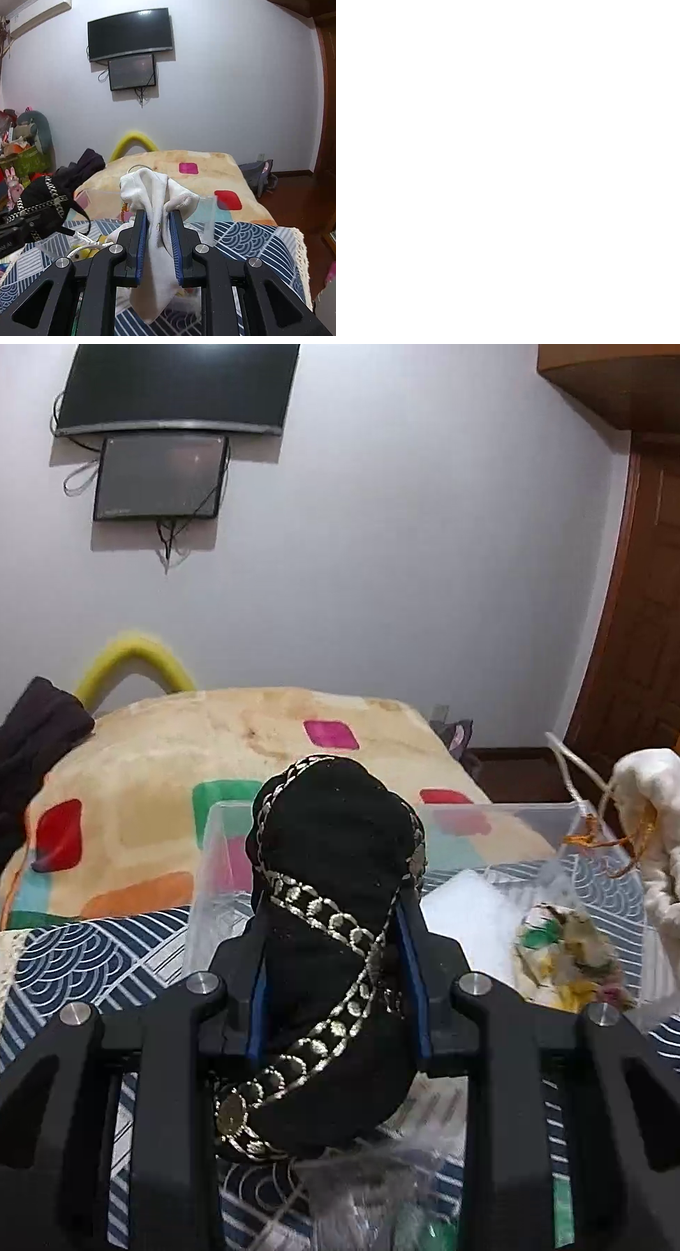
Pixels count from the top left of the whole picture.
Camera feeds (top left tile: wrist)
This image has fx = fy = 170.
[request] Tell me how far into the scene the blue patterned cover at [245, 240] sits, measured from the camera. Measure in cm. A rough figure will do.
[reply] 25 cm
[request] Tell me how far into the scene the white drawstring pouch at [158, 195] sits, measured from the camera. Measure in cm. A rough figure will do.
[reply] 12 cm
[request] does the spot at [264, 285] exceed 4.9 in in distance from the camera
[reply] no
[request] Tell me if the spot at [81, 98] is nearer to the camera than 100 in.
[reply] yes
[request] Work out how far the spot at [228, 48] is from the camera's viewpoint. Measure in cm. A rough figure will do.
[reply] 122 cm
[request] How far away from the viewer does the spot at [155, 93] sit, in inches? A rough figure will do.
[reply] 55 in
